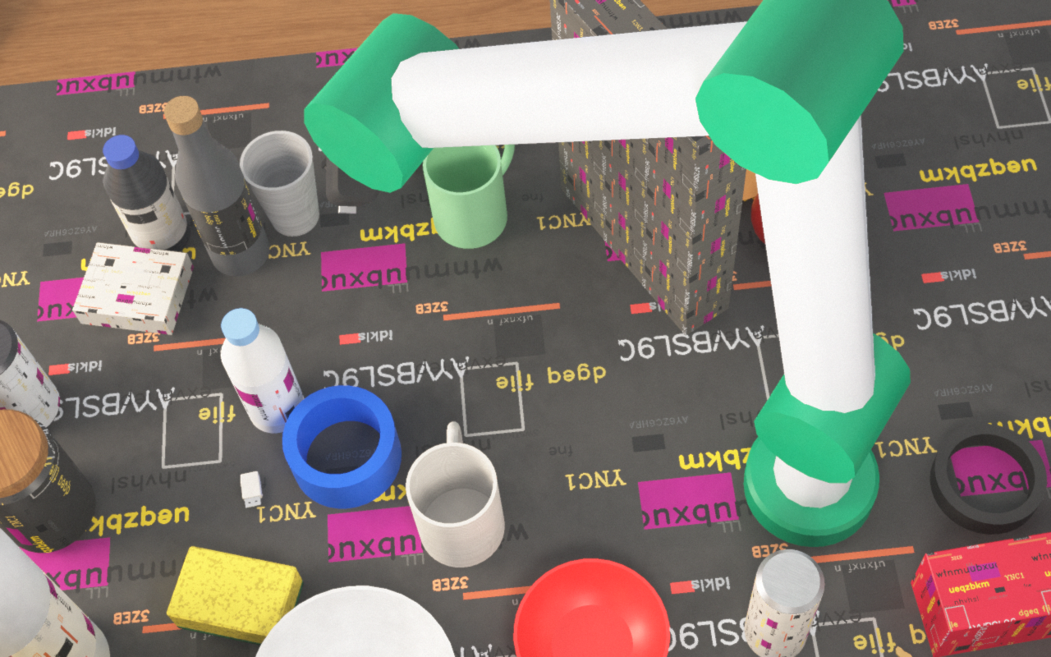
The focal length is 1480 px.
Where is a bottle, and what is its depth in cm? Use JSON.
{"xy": [216, 193], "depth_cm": 135.4}
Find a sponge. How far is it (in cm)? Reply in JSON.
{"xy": [232, 595], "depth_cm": 127.1}
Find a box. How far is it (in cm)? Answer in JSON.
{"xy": [133, 288], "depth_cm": 144.1}
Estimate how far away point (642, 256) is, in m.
1.399
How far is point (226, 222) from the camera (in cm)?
139.4
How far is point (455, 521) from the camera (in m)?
1.329
